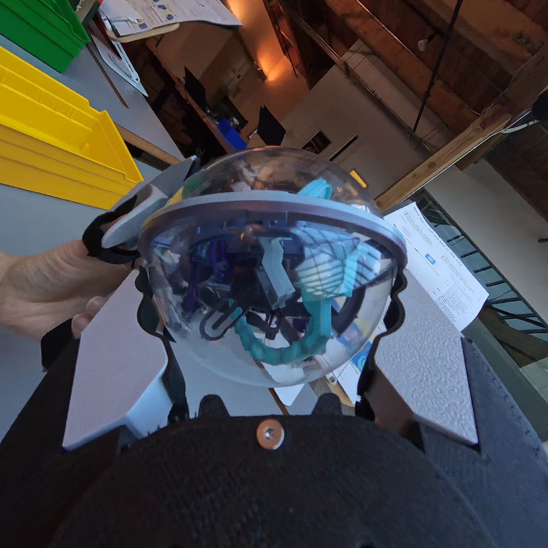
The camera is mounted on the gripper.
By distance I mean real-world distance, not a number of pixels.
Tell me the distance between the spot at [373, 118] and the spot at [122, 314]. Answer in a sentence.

The spot at [373, 118] and the spot at [122, 314] sit about 542.6 cm from each other.

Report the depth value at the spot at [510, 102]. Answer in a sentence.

From the look of it, the spot at [510, 102] is 207.8 cm from the camera.

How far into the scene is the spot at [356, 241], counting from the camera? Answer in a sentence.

From the look of it, the spot at [356, 241] is 9.8 cm from the camera.

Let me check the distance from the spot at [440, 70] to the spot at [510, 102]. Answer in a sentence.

Measured point to point, the spot at [440, 70] and the spot at [510, 102] are 176.9 cm apart.

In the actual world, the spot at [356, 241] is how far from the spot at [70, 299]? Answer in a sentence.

The real-world distance between the spot at [356, 241] and the spot at [70, 299] is approximately 21.1 cm.

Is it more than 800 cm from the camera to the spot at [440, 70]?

no

